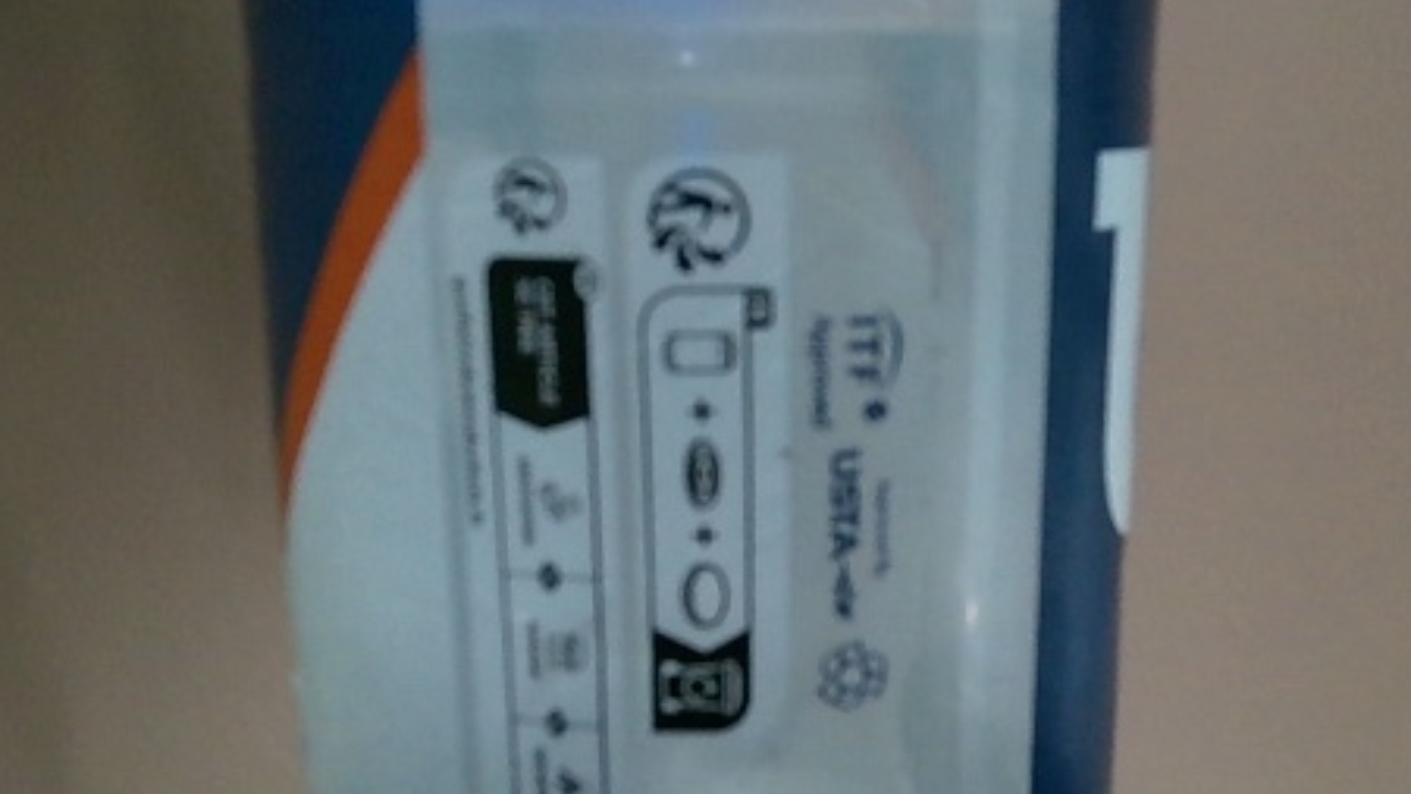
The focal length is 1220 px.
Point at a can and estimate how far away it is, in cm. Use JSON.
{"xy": [697, 105], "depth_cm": 8.2}
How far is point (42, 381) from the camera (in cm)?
21.5
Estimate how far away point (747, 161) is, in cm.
8.3
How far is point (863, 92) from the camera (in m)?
0.08
